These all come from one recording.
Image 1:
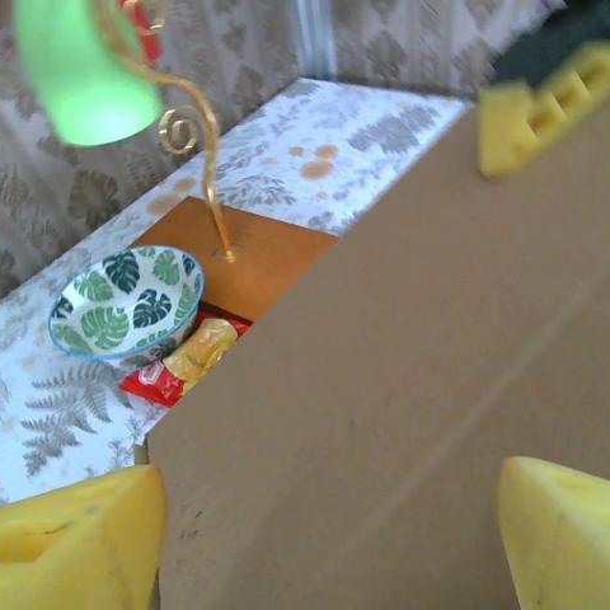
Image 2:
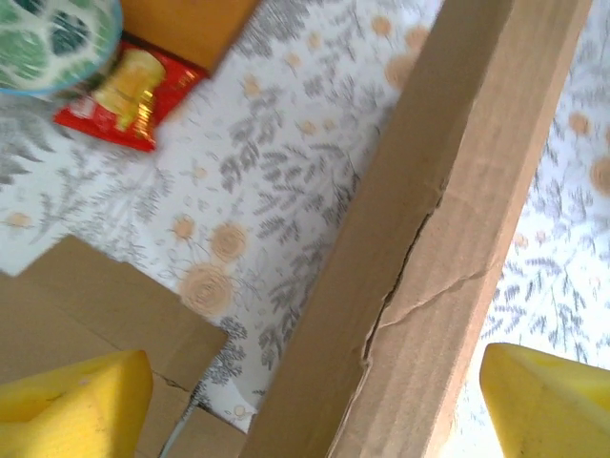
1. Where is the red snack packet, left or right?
left
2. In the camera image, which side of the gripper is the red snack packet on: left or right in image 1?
left
